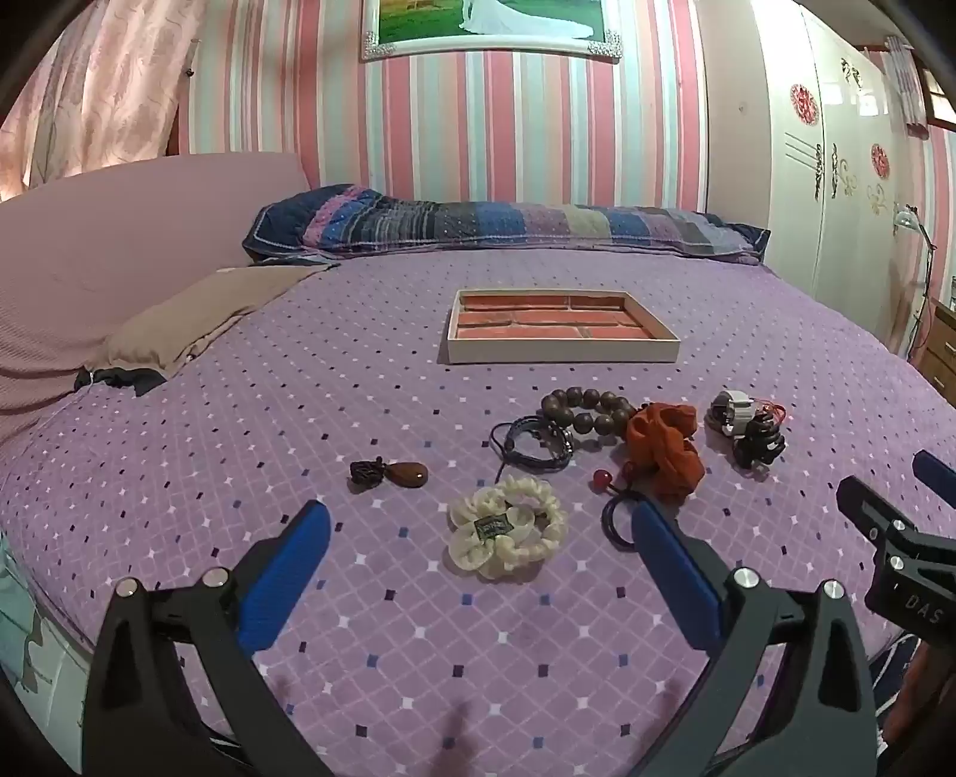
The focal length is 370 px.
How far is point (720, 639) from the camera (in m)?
0.05
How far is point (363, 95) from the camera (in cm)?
141.3
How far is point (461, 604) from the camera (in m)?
0.21
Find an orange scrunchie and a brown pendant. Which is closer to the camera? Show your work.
Orange scrunchie: pixel (658, 433), depth ~ 25.8 cm
Brown pendant: pixel (406, 473), depth ~ 30.0 cm
Comparison: 25.8 < 30.0
Closer: orange scrunchie
